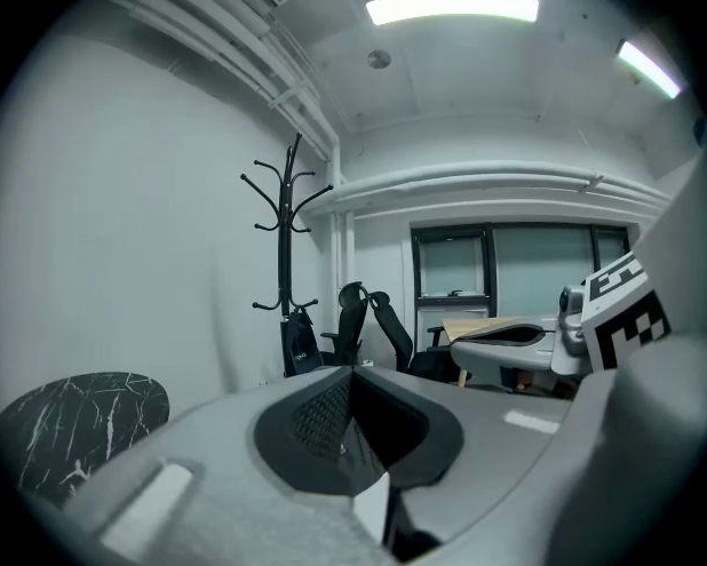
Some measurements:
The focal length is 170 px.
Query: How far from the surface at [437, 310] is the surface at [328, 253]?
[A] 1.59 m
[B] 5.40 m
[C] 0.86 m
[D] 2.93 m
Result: A
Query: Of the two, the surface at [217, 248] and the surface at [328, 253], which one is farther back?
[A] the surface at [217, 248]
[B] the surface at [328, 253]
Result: B
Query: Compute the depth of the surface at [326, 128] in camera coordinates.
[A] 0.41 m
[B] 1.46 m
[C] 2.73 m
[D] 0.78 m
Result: B
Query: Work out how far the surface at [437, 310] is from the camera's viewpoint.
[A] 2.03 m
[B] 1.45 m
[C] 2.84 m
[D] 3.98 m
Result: A
